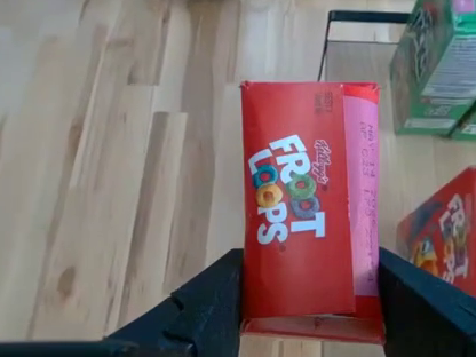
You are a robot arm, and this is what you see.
I'm curious how wide the printed cardboard red box at pixel (309, 120) is.
a) 3.6 inches
b) 2.2 inches
c) 1.3 inches
Answer: c)
Depth to the printed cardboard red box at pixel (309, 120), please.
a) 2.7 inches
b) 4.0 inches
Answer: b)
how long is the printed cardboard red box at pixel (309, 120) actually, not in the image
a) 4.2 inches
b) 2.7 inches
Answer: b)
